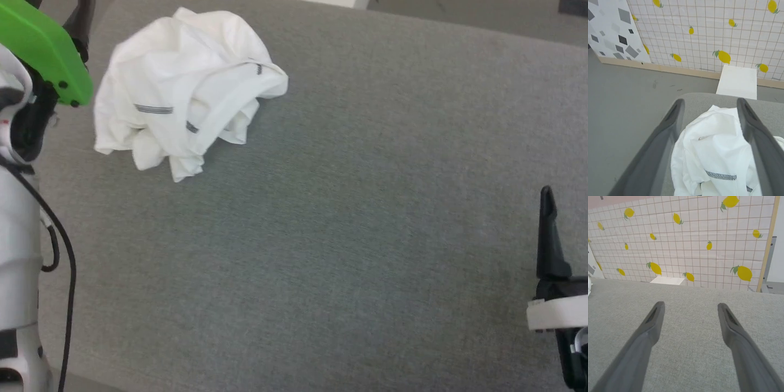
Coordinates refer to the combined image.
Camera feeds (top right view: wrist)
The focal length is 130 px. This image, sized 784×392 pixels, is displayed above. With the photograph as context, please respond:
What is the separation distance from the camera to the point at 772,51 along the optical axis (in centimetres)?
68.1

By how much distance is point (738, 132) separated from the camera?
238 millimetres

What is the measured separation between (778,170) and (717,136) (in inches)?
7.73

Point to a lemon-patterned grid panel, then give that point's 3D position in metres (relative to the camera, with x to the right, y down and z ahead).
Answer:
[749,41], at (0.356, -0.320, 0.690)

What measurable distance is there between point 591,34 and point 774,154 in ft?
4.53

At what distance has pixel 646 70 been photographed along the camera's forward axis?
1.20 metres

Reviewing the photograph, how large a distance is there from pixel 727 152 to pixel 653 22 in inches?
33.89

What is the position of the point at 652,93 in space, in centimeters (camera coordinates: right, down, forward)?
(-23.7, -3.2, 100.0)

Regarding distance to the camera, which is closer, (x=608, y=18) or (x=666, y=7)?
(x=666, y=7)

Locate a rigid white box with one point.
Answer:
[737, 82]

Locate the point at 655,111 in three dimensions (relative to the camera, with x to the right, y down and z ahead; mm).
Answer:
(-191, 83, 890)

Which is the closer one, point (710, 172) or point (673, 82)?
point (710, 172)

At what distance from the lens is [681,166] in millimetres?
283

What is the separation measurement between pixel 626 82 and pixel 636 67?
18.0 centimetres

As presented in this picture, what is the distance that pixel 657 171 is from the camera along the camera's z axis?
0.06 metres

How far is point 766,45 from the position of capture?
67.2cm

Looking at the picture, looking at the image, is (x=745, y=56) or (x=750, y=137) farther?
(x=745, y=56)

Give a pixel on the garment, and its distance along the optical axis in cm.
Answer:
(714,147), 23.8 cm

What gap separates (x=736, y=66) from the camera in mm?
845

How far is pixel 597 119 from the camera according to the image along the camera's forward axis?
94.0cm
